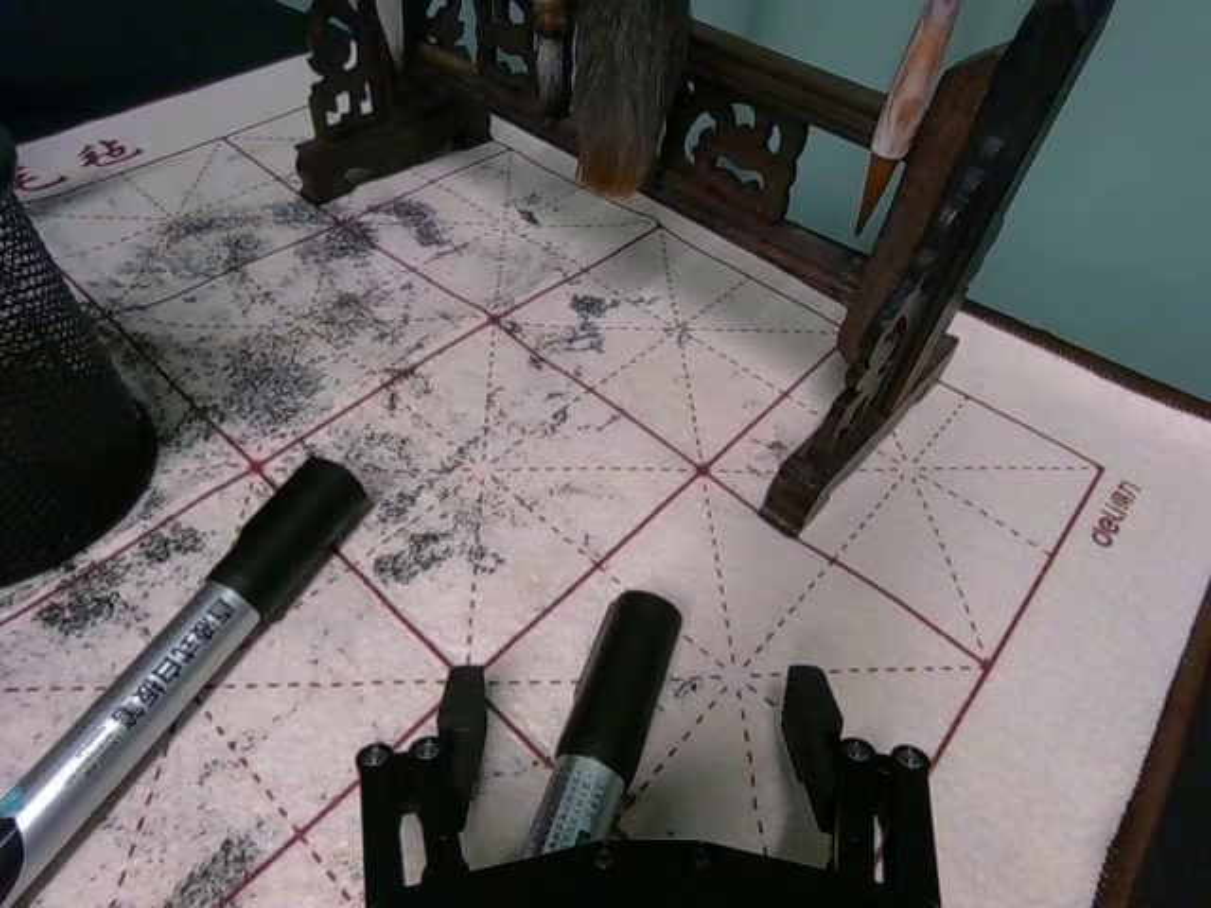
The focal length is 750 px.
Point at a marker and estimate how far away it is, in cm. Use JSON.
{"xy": [279, 553], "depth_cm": 19.8}
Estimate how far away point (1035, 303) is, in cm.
30.9
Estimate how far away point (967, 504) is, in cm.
24.3
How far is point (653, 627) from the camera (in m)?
0.19
